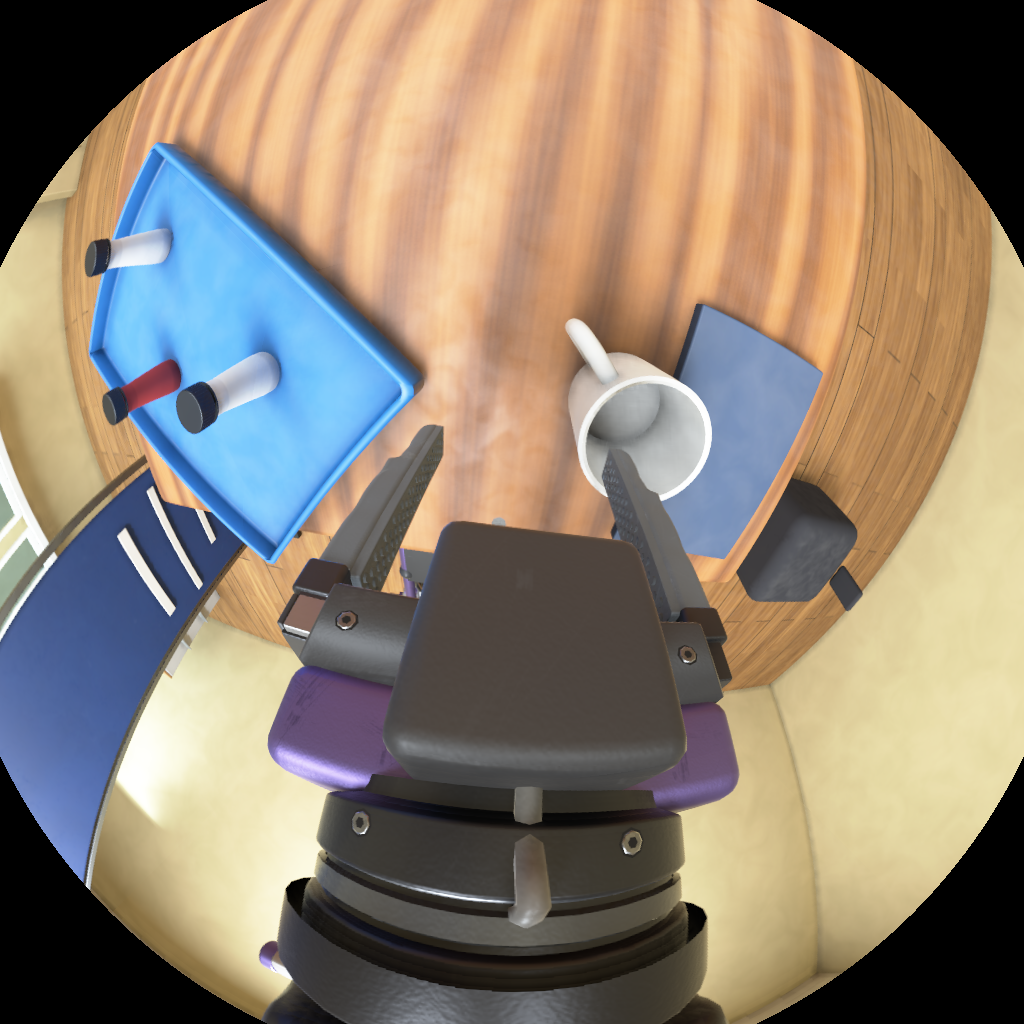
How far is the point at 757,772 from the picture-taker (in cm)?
158.9

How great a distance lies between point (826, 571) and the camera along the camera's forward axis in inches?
34.45

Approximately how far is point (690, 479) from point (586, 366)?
105 mm

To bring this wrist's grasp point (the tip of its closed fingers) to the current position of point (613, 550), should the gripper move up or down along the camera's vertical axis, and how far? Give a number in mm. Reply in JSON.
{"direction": "down", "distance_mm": 36}

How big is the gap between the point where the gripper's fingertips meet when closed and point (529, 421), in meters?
0.105

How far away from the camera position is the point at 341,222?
0.546 feet

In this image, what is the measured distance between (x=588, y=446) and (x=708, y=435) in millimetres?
84

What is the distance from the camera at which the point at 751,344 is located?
0.193 metres

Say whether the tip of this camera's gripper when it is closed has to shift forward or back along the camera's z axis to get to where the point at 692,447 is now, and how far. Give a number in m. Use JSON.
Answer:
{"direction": "forward", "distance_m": 0.023}

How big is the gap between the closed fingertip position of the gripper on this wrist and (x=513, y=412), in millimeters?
104

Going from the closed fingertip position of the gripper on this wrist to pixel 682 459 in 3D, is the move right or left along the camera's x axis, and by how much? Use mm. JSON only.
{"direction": "right", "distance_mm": 102}

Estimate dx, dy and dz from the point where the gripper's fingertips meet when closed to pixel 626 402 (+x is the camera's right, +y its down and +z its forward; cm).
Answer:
(8.0, -5.3, 7.5)

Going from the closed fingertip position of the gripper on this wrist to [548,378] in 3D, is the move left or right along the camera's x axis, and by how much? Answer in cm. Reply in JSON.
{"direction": "right", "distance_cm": 2.1}

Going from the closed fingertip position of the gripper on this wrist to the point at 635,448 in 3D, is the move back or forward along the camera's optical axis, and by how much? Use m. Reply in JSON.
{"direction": "forward", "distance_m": 0.080}

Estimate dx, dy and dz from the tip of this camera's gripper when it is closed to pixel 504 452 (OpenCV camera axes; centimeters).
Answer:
(-1.3, -1.9, 11.3)

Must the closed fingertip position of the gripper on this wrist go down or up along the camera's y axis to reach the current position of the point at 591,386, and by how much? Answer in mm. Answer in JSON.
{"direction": "up", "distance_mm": 43}

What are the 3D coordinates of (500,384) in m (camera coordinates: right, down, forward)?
(-0.009, -0.096, 0.245)

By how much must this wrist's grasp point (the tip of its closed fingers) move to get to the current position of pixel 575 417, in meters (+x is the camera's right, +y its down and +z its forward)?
(0.032, -0.027, 0.032)

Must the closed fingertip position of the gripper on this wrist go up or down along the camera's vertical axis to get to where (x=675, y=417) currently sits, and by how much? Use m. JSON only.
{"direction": "up", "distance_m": 0.035}

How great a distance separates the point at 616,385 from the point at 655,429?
99 mm
